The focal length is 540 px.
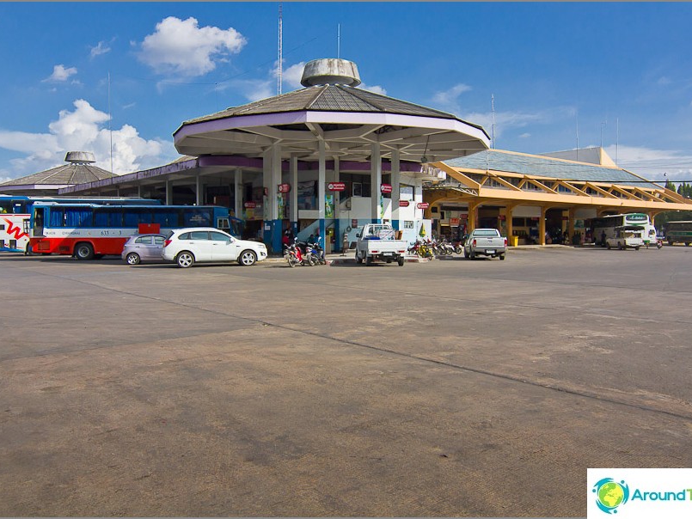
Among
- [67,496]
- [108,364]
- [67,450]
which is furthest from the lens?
[108,364]

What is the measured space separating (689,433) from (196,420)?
390 cm

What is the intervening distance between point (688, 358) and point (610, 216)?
5018 centimetres

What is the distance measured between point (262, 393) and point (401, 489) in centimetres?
225

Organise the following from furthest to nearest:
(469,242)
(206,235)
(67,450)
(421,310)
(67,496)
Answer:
(469,242), (206,235), (421,310), (67,450), (67,496)

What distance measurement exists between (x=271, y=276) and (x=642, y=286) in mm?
12046

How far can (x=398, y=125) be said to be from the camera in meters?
27.8

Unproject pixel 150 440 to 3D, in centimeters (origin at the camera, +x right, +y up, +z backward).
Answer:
(-147, -136, -408)

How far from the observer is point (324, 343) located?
24.7 ft

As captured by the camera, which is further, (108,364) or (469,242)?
(469,242)

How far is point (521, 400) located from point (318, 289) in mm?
10293

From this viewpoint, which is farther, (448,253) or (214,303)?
(448,253)

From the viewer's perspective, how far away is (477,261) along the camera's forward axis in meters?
30.3

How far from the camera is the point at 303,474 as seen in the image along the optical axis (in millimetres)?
3512

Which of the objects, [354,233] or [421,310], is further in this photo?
[354,233]

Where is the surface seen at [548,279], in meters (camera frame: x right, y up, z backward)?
(6.72, -0.67, -17.85)

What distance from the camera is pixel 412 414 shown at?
15.1ft

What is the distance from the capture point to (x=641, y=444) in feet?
12.8

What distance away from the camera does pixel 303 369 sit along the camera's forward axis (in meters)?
6.12

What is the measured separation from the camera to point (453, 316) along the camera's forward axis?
32.5 ft

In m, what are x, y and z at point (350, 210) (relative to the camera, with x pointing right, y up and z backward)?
(0.30, 3.43, -37.44)

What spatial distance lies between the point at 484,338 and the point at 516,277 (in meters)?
11.5

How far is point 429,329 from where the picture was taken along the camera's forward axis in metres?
8.61
